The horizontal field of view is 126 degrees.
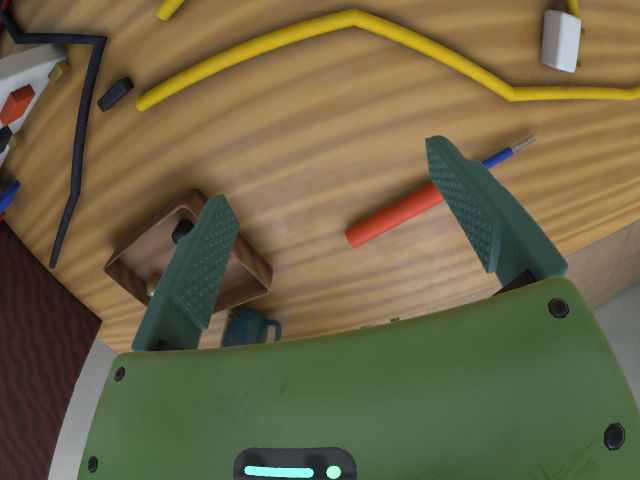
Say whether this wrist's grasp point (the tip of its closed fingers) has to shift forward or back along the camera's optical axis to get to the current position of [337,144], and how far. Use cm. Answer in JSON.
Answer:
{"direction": "forward", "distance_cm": 17.6}

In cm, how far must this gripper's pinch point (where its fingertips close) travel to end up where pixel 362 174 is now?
21.3

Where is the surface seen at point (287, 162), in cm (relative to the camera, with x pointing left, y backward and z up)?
(3.8, -33.4, 9.1)

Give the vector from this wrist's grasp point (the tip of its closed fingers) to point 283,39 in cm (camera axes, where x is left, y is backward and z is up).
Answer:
(3.7, -8.7, 16.2)

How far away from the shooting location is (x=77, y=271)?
463 millimetres

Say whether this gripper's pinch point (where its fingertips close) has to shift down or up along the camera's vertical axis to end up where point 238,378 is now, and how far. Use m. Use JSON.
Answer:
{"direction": "down", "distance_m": 0.054}

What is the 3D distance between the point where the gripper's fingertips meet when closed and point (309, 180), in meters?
0.21

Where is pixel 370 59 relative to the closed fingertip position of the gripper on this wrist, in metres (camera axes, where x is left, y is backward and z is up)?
(-0.049, -0.113, 0.156)

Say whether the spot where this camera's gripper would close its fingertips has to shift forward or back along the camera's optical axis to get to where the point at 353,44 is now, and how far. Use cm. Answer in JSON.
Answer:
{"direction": "forward", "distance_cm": 10.3}

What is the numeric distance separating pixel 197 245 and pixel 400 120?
269 millimetres

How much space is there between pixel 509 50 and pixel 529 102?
7.3 cm

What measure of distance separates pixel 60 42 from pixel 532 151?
2.045ft

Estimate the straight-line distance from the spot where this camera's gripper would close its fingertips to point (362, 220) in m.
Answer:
0.25

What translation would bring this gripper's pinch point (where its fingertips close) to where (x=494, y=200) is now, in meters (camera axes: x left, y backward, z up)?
(-0.052, 0.064, -0.016)

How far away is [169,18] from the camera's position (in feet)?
0.70

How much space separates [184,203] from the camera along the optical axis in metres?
0.32

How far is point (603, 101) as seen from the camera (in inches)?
9.61

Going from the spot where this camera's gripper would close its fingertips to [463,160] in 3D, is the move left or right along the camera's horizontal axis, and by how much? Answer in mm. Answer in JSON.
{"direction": "right", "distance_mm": 53}

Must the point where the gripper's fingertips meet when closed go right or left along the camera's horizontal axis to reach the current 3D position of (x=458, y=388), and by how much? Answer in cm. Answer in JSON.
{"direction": "right", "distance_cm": 1.7}

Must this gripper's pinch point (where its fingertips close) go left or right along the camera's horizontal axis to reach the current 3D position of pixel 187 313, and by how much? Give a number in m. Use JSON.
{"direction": "left", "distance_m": 0.052}
